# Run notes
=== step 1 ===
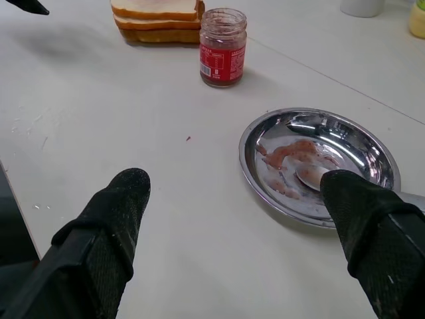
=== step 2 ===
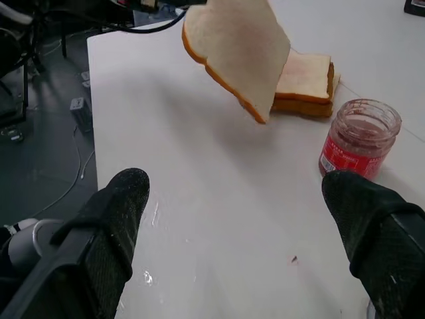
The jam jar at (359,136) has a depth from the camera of 23.9 cm.
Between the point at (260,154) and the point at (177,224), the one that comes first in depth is the point at (177,224).
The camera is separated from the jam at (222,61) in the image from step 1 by 32.2 cm.
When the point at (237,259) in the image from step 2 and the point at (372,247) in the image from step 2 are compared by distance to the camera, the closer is the point at (372,247) in the image from step 2.
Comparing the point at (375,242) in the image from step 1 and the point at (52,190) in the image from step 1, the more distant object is the point at (52,190) in the image from step 1.
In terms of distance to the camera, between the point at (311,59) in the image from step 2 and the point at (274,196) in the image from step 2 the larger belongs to the point at (311,59) in the image from step 2.
